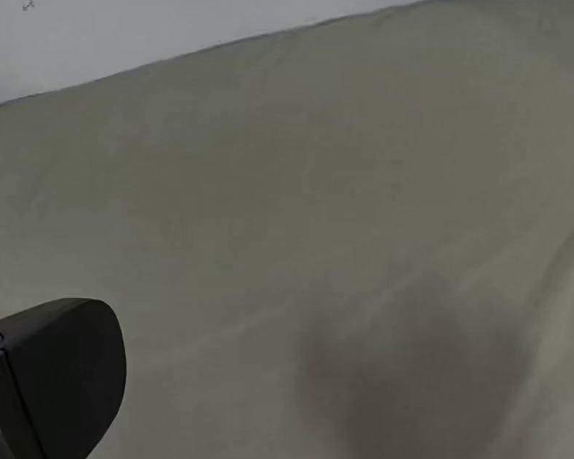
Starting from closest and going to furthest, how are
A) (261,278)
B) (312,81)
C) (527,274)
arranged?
(527,274) → (261,278) → (312,81)

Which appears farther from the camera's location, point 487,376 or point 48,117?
point 48,117

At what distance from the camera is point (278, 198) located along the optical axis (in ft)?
1.536

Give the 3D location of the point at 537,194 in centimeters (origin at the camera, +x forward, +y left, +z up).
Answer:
(35.3, -23.9, 2.2)

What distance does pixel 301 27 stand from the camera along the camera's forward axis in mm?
971

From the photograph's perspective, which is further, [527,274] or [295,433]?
[527,274]

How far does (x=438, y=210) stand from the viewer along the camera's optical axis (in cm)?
38.5

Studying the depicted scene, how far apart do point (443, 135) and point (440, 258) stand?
19.2 centimetres

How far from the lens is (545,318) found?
0.896 feet

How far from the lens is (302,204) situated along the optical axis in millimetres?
450

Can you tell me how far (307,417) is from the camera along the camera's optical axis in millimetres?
285

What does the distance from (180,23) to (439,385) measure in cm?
109.1

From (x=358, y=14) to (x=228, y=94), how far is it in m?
0.464

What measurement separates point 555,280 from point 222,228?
1.074 ft

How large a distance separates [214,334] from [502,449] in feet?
0.774

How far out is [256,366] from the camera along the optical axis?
325mm

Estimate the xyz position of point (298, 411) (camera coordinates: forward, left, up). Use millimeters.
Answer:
(290, -4, -132)

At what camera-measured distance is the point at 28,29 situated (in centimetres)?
105.4

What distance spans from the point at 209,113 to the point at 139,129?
0.454 feet

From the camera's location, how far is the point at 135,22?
1.036 metres

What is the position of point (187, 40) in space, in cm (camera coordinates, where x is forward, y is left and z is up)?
(107.0, 29.5, 50.9)

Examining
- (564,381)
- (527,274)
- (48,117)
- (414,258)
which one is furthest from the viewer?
(48,117)

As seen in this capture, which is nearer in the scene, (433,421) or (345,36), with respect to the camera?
(433,421)
